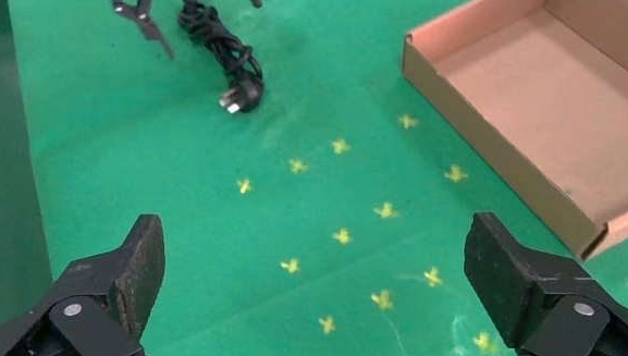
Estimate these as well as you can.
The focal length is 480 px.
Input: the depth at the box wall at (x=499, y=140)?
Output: 39.4 cm.
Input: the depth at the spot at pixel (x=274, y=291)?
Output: 36.9 cm.
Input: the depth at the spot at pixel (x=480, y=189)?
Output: 41.3 cm.
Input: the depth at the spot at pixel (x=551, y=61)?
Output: 46.5 cm.
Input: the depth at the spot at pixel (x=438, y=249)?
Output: 38.4 cm.
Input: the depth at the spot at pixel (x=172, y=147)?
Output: 45.4 cm.
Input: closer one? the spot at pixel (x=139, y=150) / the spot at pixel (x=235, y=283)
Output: The spot at pixel (x=235, y=283).
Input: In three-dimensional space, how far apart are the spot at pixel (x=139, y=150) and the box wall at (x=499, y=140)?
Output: 32.4 cm.
